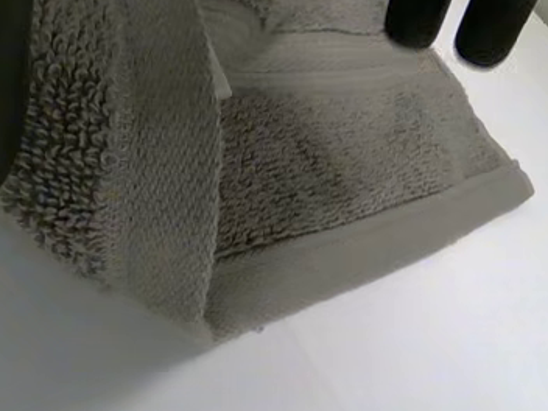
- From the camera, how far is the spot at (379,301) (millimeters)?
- Roughly 200 millimeters.
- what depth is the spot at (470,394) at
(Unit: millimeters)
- I'd say 204 millimeters.
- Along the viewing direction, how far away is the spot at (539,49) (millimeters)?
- 523 millimeters.
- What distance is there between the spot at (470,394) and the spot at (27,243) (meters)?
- Straight line: 0.145 meters.
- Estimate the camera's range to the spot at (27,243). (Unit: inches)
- I'd estimate 5.5 inches.
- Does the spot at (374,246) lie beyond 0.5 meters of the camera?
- Nope.
